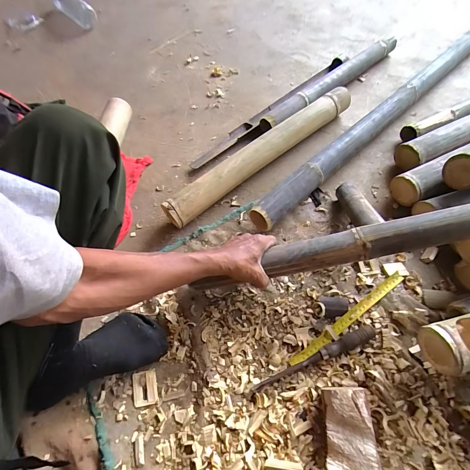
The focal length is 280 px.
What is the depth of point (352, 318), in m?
0.55
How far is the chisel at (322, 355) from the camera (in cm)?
51.4
